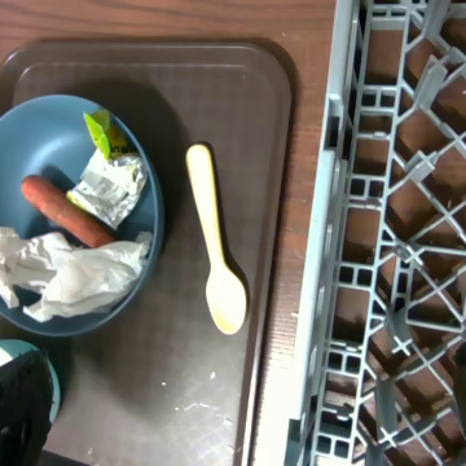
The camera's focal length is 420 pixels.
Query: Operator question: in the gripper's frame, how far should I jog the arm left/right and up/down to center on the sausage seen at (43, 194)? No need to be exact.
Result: left by 18 cm; down by 6 cm
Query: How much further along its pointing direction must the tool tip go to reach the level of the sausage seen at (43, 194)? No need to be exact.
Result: about 28 cm
